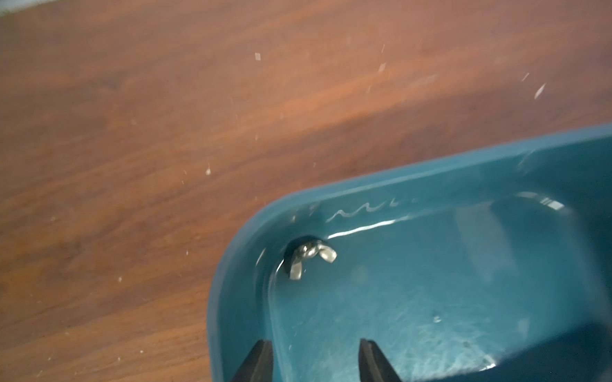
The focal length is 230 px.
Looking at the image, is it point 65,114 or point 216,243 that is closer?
point 216,243

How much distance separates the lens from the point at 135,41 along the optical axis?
0.661 ft

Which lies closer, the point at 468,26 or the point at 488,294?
the point at 488,294

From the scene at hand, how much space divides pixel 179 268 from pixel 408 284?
6.21 inches

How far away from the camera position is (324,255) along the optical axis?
0.155 m

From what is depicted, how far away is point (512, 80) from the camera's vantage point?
0.185 meters

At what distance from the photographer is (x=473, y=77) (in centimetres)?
18.6

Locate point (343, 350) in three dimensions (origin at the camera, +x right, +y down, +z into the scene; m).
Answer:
(0.024, 0.097, 0.141)

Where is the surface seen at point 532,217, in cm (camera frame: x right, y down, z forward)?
(15.9, 1.7, 15.7)

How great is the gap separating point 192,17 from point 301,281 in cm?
21.4

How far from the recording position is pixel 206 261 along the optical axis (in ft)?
0.528

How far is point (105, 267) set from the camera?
0.533 feet

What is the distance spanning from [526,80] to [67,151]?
354mm

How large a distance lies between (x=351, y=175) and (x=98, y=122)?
0.640ft

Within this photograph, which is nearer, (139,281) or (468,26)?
(139,281)

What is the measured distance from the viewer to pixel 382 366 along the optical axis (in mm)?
71

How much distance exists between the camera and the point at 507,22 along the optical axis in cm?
19.6
